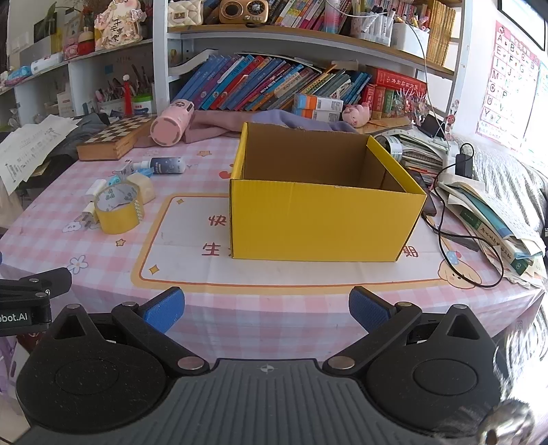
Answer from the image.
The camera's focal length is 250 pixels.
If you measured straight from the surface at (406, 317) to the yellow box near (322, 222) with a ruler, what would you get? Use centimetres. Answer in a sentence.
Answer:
Taking depth into account, the surface at (406, 317) and the yellow box near (322, 222) are 22.5 cm apart.
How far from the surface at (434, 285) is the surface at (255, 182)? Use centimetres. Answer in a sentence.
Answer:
The actual distance between the surface at (255, 182) and the surface at (434, 285) is close to 30.0 cm.
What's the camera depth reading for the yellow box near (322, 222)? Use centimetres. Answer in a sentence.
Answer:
From the viewpoint of this photo, the yellow box near (322, 222) is 29.6 cm away.
